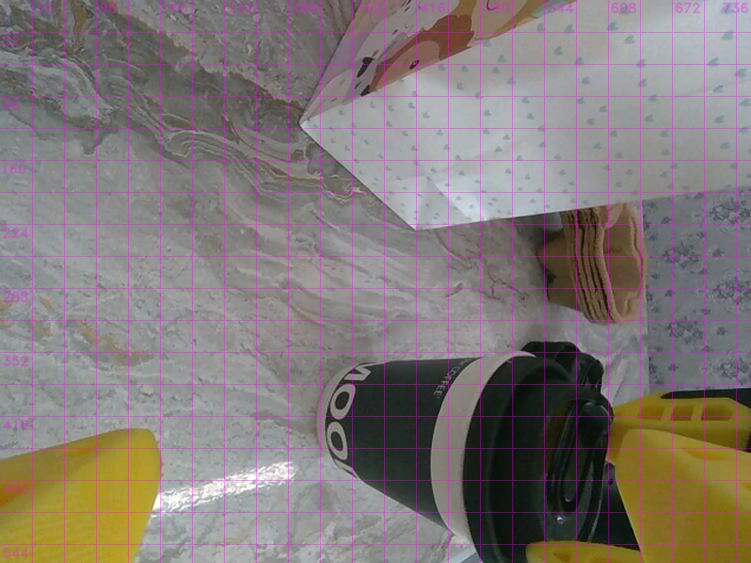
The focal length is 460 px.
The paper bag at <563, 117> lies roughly 16.4cm from the fingertips.
